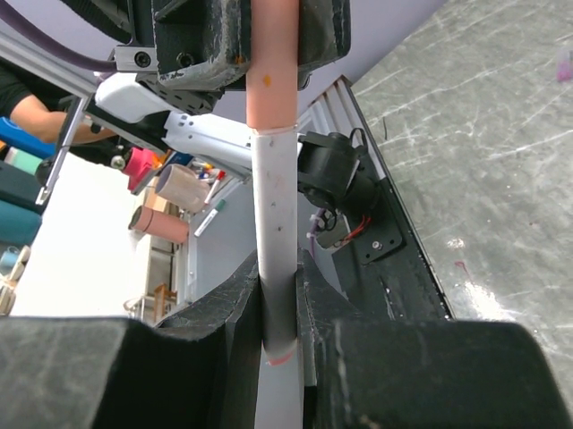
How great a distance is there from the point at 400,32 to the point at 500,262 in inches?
18.08

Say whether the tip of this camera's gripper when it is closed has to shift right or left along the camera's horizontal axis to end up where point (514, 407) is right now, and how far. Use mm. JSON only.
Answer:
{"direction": "right", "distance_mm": 24}

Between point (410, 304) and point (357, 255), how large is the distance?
10.8 cm

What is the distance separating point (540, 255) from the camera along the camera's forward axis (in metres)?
0.350

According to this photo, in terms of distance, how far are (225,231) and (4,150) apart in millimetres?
2346

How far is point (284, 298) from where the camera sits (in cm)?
11.6

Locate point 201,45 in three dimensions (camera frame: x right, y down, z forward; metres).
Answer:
(-0.031, -0.058, 0.120)

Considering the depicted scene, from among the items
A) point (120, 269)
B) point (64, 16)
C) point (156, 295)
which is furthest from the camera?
point (120, 269)

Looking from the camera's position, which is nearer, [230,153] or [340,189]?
[340,189]

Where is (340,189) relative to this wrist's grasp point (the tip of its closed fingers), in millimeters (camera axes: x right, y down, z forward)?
(64, -47, 282)

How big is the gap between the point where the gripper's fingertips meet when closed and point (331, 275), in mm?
393

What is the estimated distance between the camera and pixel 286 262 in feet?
0.360

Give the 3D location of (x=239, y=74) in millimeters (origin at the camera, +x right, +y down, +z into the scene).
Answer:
(-12, -32, 81)

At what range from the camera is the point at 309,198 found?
0.463 m

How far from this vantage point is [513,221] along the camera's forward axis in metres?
0.379

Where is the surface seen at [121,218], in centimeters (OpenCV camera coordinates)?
(-124.7, 4.3, 253.9)

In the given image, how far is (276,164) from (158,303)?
2305 mm

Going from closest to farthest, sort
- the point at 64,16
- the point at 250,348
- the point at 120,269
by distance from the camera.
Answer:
the point at 250,348
the point at 64,16
the point at 120,269

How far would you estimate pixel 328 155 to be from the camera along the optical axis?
0.428 m

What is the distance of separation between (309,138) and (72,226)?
2.386 m

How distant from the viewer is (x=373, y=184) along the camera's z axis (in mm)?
511

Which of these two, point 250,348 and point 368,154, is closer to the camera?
point 250,348

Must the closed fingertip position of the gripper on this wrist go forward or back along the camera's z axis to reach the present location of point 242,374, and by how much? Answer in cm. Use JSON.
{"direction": "back", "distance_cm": 7.1}

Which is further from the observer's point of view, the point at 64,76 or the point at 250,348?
the point at 64,76

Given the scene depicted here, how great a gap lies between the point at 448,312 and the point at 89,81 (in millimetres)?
653

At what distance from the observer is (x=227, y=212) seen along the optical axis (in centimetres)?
82.8

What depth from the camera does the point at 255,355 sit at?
102 mm
